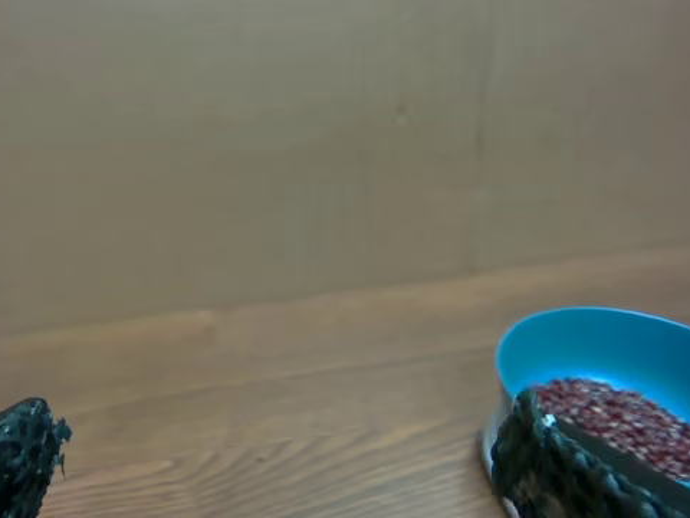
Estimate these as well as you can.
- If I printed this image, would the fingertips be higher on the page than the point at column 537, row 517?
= yes
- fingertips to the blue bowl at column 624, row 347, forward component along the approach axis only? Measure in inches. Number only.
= 9.2
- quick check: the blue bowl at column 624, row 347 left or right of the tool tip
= right
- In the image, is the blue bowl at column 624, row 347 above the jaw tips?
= yes
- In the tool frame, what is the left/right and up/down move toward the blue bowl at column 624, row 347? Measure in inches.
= 10.7 right, 6.1 down
